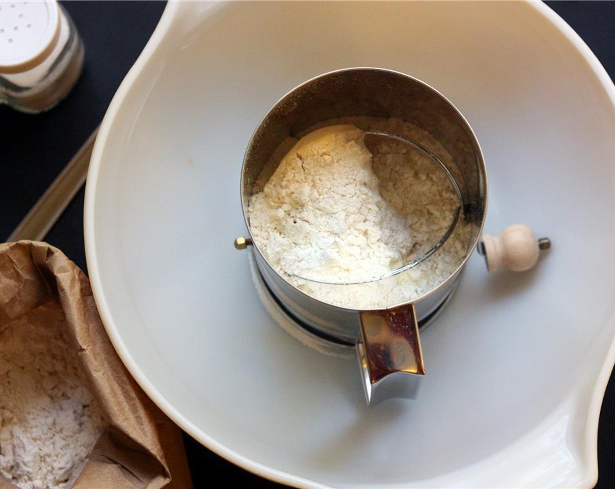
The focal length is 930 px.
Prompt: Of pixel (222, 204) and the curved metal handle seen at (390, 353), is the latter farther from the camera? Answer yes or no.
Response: No

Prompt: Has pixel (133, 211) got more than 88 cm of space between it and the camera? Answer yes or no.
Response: No

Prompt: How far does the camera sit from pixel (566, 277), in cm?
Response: 46.8 cm

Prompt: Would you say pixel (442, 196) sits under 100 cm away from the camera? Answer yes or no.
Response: Yes

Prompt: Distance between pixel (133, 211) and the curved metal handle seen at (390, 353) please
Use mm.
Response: 149 mm

